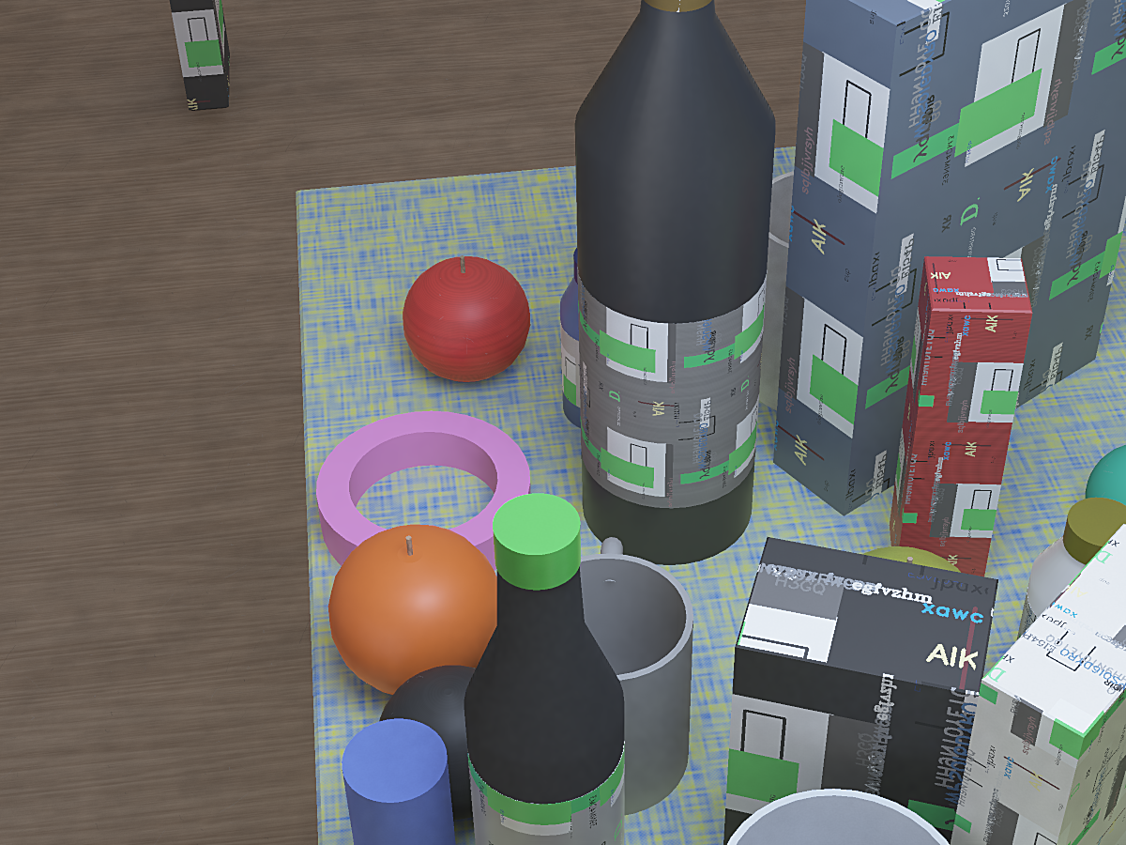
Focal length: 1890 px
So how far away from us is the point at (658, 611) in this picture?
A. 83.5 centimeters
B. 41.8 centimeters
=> A
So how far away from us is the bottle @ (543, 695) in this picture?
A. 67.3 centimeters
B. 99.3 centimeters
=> A
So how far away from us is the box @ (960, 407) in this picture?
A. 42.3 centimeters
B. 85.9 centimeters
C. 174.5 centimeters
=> B
